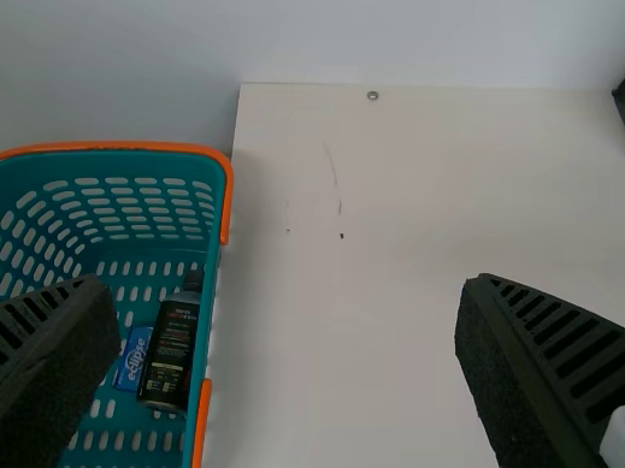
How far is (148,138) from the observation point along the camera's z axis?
0.705m

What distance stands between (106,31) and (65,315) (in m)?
0.552

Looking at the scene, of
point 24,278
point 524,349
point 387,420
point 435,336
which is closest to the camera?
point 524,349

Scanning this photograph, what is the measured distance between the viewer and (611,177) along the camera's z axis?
0.538 meters

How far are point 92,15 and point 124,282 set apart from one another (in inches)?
12.85

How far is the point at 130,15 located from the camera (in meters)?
0.531

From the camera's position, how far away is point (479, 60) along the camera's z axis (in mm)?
571

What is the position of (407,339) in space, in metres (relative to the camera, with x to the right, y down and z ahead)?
(0.092, 0.102, 0.449)

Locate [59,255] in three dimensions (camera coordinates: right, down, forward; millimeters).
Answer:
(-314, 27, 584)

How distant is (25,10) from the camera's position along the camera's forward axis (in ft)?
1.742

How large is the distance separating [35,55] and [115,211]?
211mm

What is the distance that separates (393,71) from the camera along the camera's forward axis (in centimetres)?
58.8

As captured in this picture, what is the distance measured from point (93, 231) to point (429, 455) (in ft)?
1.592

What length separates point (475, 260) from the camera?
0.489 metres

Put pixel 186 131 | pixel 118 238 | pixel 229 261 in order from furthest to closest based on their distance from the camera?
pixel 186 131 → pixel 118 238 → pixel 229 261

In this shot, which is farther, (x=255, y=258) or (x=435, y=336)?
(x=255, y=258)

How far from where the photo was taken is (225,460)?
1.312ft

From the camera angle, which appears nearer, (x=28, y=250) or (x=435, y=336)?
(x=435, y=336)

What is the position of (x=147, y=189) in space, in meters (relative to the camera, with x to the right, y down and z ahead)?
(-0.194, -0.052, 0.557)

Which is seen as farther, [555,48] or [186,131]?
[186,131]

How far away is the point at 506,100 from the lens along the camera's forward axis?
59.5cm

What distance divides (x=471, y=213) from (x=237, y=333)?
11.10 inches

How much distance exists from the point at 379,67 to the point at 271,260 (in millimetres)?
282
